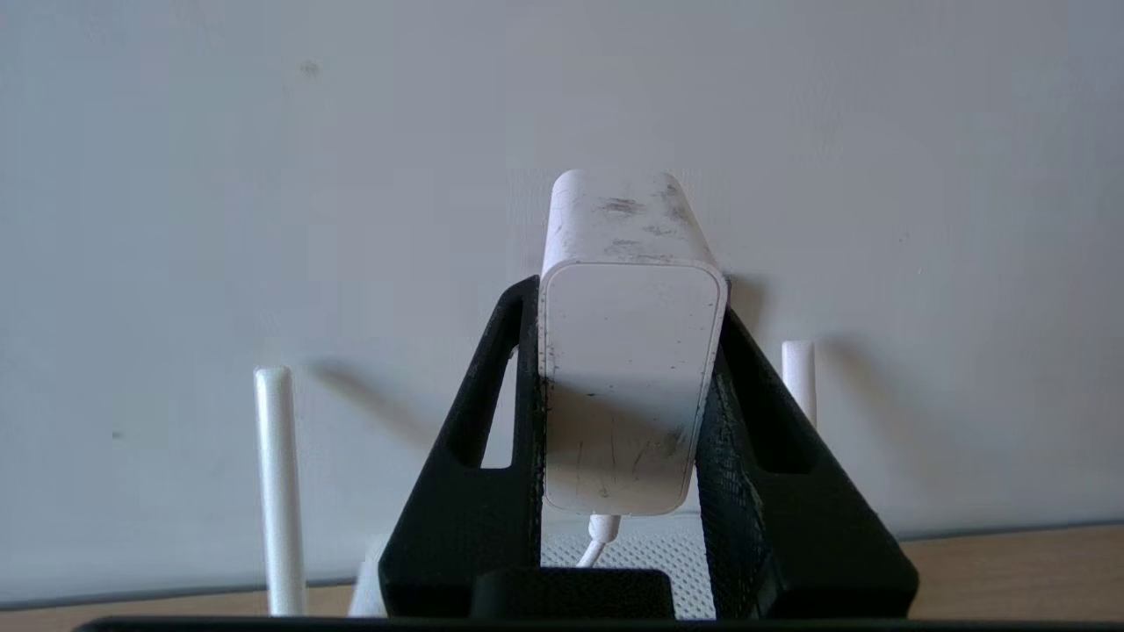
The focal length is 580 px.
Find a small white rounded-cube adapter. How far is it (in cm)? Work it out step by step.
Position in the image: (628, 386)
Endpoints: (539, 341), (717, 346)
Apparent size = sqrt((717 - 539)**2 + (346 - 341)**2) = 178 px
Physical size ~ 3.0 cm
Distance = focal length * physical size / apparent size = 580 * 3.0 / 178 = 9.8 cm
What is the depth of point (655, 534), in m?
0.305
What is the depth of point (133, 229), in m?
0.251
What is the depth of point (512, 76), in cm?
23.7
